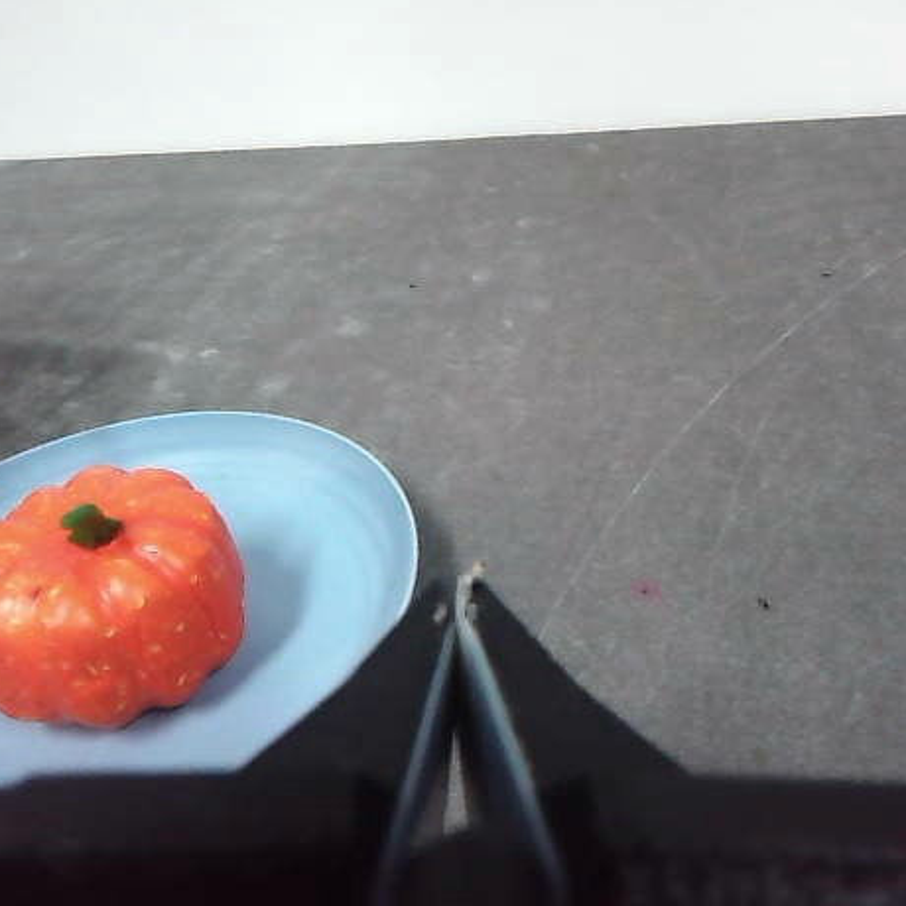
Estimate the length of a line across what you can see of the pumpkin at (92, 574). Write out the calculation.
True size: about 7.3 cm
Edge pixels: (58, 485), (144, 712)
Apparent size = sqrt((144 - 58)^2 + (712 - 485)^2) = 243 px
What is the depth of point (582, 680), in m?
0.267
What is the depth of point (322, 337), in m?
0.469
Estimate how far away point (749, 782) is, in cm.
5.8
